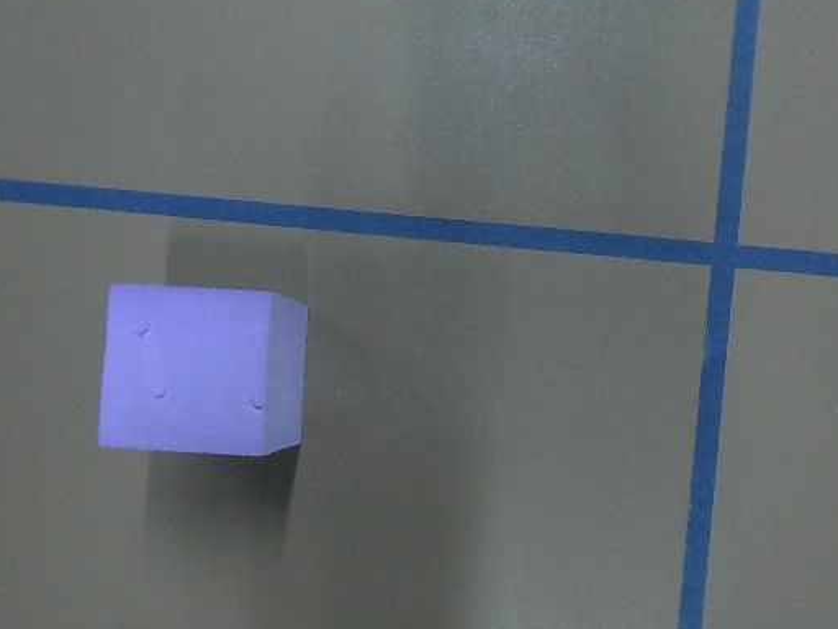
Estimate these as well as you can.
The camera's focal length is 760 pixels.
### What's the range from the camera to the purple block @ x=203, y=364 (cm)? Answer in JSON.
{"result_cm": 27.7}

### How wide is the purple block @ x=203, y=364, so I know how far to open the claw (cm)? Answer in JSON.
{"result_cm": 7.9}

